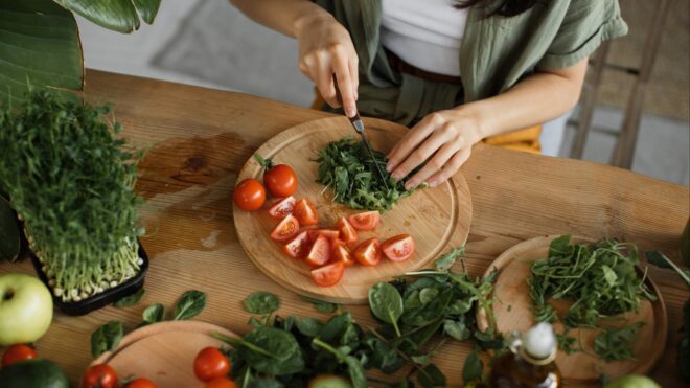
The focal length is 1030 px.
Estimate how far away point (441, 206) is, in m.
1.415
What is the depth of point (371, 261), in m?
1.333
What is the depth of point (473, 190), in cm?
144.7
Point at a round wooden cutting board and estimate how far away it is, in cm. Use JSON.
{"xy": [405, 218], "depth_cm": 140.3}
